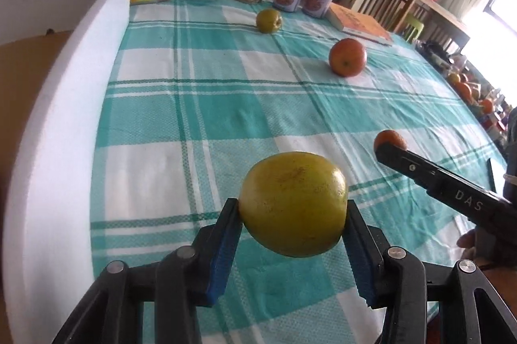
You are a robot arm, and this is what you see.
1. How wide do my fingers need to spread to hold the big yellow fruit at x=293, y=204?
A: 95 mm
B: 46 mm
B
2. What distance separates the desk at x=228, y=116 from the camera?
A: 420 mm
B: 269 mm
B
